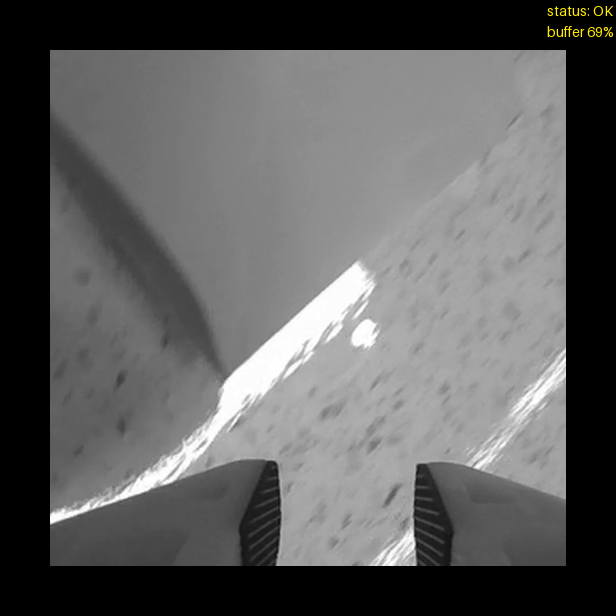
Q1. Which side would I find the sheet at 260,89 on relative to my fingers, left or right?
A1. left

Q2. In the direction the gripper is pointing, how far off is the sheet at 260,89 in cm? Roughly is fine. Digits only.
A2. 5

